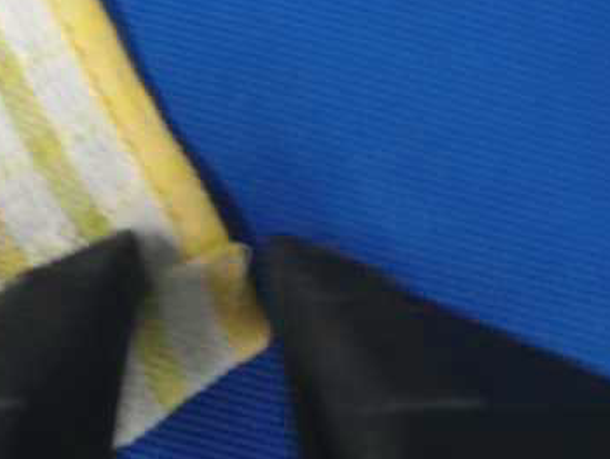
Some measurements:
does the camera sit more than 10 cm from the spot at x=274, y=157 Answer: yes
